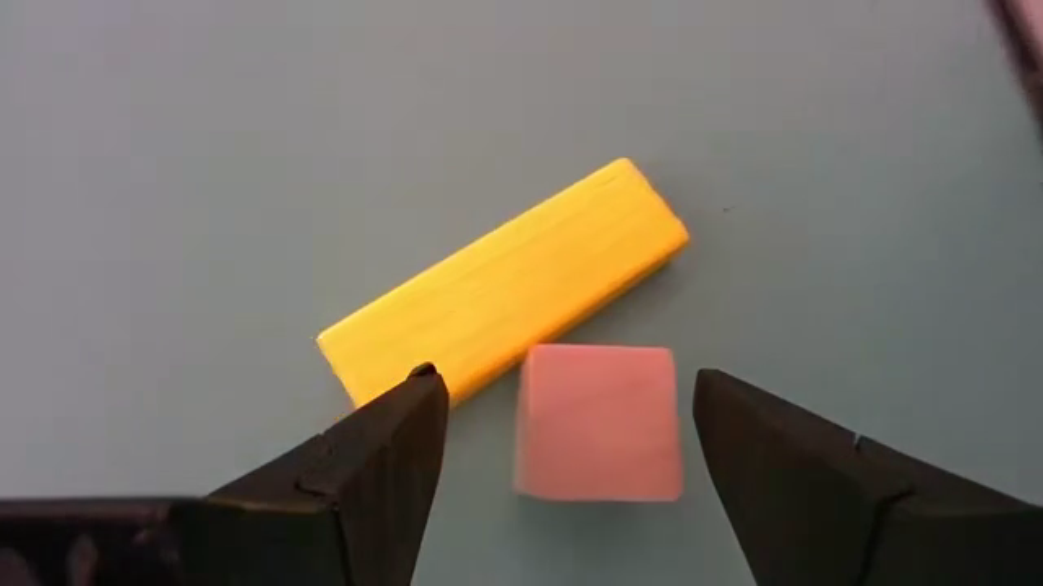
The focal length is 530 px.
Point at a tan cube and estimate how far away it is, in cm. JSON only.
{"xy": [597, 419], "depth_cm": 10.4}
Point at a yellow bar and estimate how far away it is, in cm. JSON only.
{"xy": [506, 280], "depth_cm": 12.5}
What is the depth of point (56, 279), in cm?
13.0
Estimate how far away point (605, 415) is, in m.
0.105
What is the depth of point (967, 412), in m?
0.145
